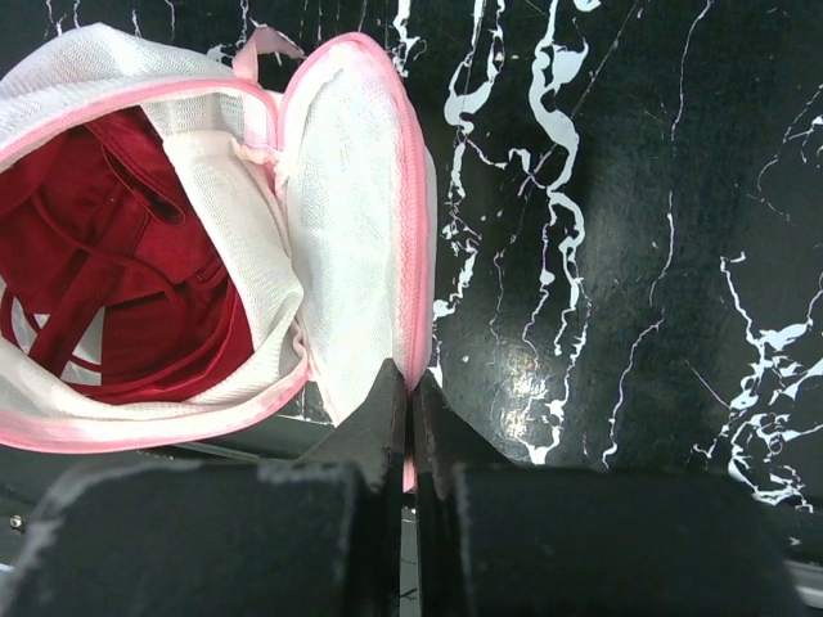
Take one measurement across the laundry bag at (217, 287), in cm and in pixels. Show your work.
Actual size: about 15.5 cm
Edges: (217, 63), (217, 433)
Size in pixels = 433 - 63 = 370 px
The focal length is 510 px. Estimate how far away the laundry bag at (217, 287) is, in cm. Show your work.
Distance = focal length * actual size / size in pixels = 510 * 15.5 / 370 = 21.4 cm
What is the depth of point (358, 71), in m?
0.15
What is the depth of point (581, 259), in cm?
24.5
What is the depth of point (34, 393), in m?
0.21
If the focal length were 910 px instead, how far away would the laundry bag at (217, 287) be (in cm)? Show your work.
Distance = focal length * actual size / size in pixels = 910 * 15.5 / 370 = 38.1 cm
